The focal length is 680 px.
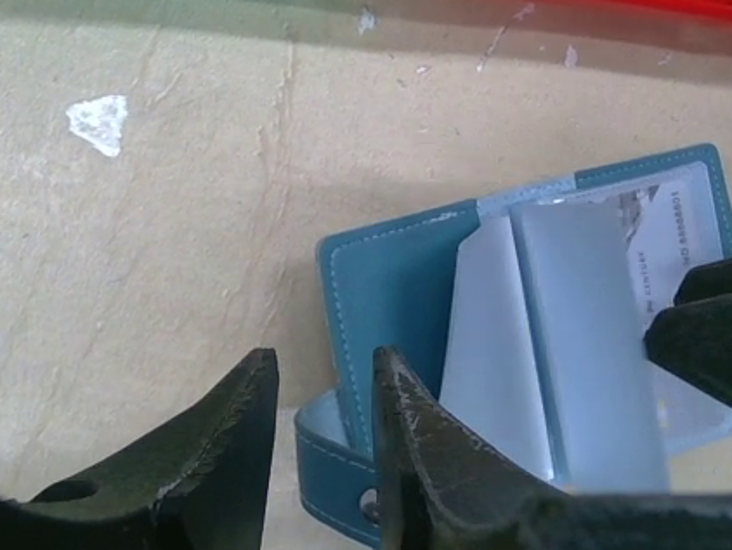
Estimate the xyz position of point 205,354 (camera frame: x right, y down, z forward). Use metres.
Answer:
(-0.048, 0.024, 0.201)

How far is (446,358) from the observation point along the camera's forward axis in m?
0.18

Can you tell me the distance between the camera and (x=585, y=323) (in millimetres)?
179

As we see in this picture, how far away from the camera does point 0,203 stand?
0.603ft

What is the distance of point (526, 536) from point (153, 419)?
179 mm

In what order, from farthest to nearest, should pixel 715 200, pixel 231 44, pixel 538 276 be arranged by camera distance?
pixel 715 200 → pixel 231 44 → pixel 538 276

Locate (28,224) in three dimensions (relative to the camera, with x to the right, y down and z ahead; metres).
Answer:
(-0.094, -0.014, 0.186)

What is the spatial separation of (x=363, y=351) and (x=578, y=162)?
105 mm

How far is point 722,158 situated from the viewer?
0.24m

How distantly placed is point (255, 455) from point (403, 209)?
11.7 centimetres

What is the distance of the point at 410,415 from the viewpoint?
0.335ft

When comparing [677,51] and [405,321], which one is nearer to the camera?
[405,321]

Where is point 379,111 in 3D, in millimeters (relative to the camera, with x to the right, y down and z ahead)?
(4, -51, 209)

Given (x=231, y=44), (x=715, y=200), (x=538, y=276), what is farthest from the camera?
(x=715, y=200)

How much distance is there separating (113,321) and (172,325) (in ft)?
0.05

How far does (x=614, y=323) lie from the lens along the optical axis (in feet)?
0.60

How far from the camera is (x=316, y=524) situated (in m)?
0.21

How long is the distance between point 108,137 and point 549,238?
126mm

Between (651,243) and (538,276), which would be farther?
(651,243)

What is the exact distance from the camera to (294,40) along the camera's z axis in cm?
20.1

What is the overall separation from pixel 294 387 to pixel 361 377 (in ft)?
0.12

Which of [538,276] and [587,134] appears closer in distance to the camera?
[538,276]

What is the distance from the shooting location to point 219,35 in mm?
195
